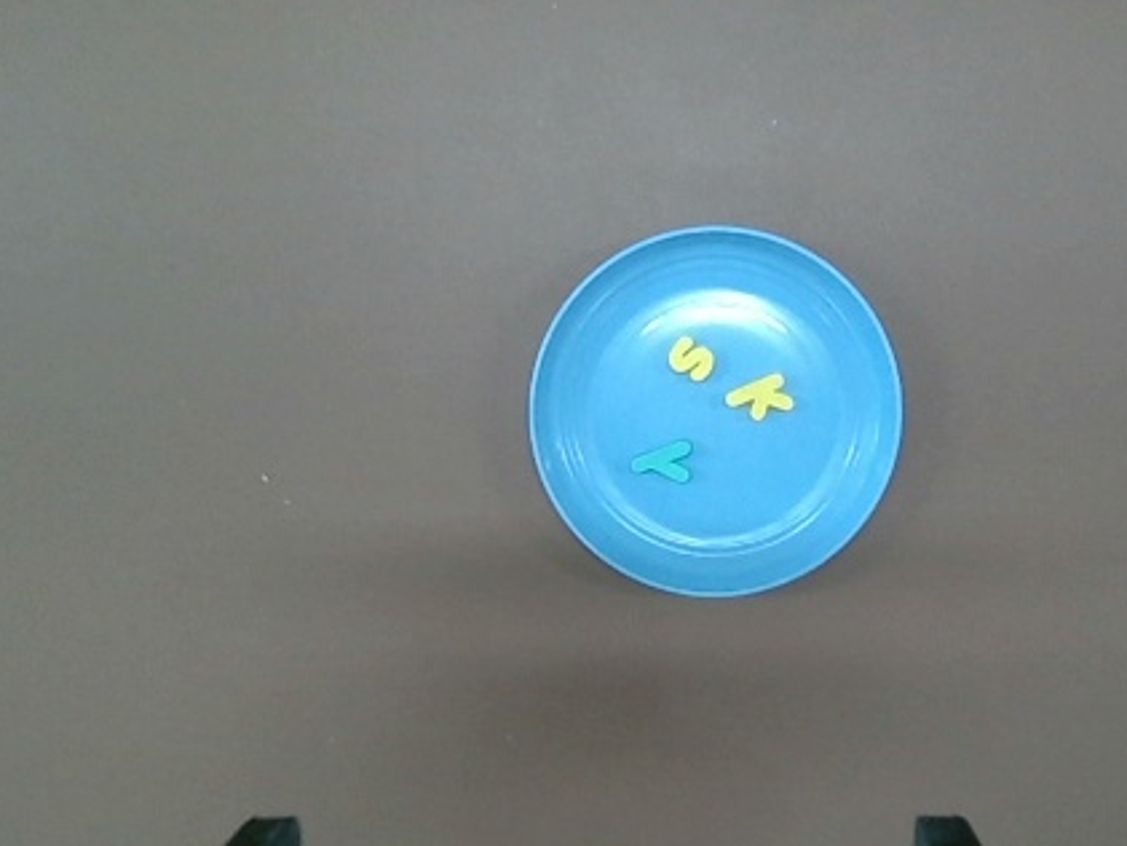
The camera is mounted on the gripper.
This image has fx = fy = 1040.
10 cm of clearance, enough for the blue plate?
(a) No
(b) Yes

(a)

